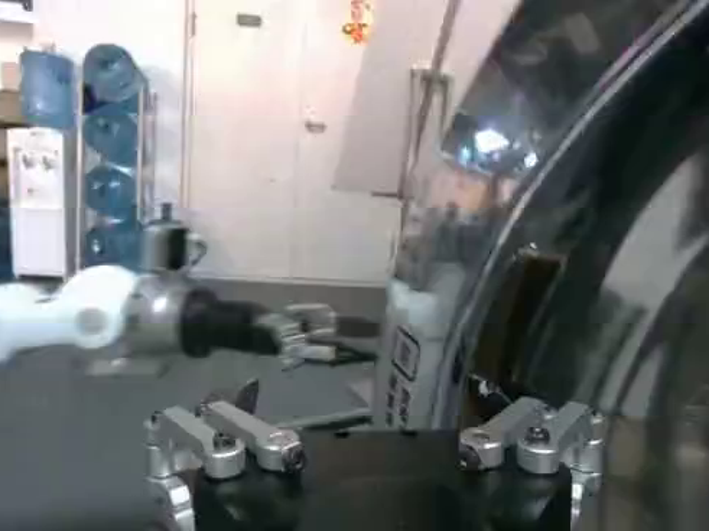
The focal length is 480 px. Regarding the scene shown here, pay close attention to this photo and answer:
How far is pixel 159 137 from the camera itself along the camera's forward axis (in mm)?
3023

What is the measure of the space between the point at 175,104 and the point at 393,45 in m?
2.10

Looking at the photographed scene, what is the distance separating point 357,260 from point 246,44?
62.81 inches

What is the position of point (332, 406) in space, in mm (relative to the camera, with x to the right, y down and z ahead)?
(-71, 452, 1528)

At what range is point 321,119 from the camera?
10.626ft

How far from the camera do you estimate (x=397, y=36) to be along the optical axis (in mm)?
1369

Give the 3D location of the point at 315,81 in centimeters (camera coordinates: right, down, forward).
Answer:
(-26.2, -122.3, 320.0)

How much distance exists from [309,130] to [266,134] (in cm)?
29.2

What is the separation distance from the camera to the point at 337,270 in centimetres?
339.0

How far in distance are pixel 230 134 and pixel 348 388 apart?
2131mm

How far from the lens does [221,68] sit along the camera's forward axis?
3.08 m

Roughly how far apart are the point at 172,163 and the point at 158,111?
32.8cm

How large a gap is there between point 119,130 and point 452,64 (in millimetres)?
2186

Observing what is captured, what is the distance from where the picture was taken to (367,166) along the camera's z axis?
4.769ft

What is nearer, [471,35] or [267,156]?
[471,35]

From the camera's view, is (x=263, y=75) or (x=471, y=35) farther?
(x=263, y=75)

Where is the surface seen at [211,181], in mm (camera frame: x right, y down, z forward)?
(-959, -563, 3193)

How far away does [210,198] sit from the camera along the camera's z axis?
3.21 m

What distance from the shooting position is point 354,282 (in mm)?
3429

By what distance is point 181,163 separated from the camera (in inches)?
121.42

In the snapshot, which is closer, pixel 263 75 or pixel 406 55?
pixel 406 55
